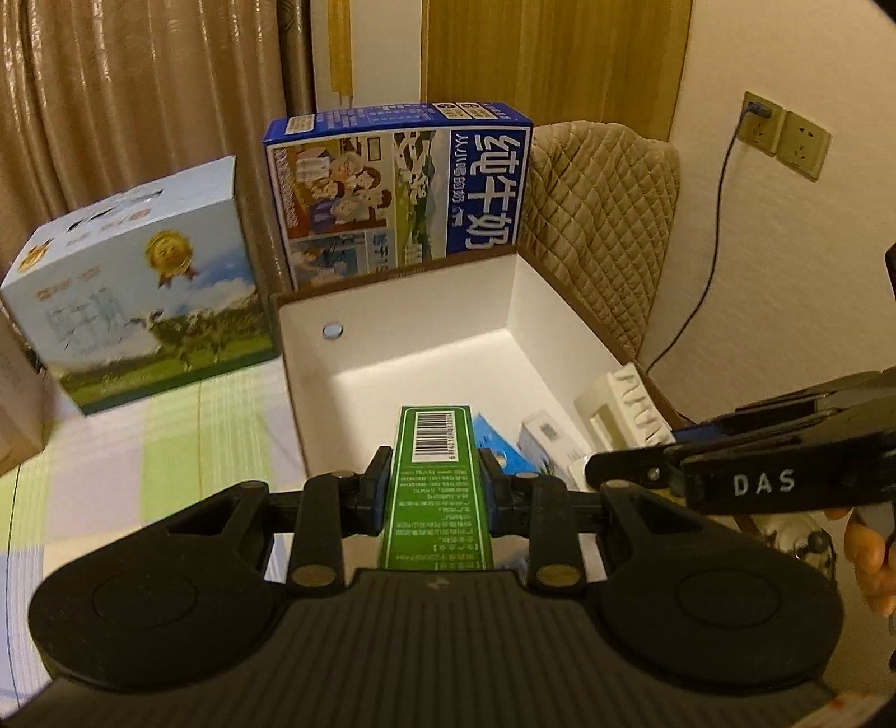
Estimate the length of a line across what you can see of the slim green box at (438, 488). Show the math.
Real size ≈ 2.6 cm
Endpoints: (390, 488), (482, 488)
Apparent size = 482 - 390 = 92 px
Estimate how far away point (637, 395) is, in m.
0.186
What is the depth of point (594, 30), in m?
0.433
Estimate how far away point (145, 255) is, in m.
0.298
